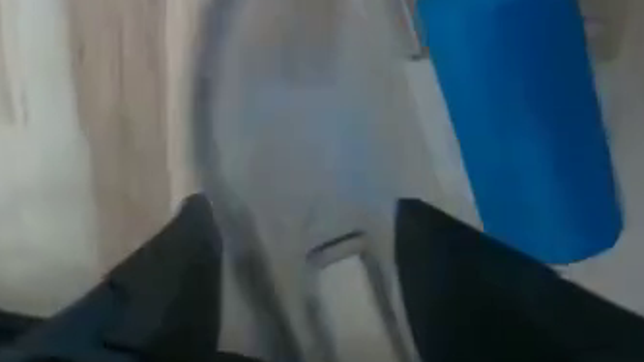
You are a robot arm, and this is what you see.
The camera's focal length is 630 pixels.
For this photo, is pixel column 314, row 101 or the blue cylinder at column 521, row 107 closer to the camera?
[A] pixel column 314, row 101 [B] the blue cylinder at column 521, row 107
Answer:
B
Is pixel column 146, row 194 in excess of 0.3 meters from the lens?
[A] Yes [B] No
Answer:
B
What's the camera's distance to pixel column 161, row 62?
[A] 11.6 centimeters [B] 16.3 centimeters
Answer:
B
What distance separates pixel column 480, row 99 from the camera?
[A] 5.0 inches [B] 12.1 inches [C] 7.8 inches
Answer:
A
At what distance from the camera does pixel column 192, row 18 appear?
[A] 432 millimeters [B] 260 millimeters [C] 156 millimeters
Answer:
C
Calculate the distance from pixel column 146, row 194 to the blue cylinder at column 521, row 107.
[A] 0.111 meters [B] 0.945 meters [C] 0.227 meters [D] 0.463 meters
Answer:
A
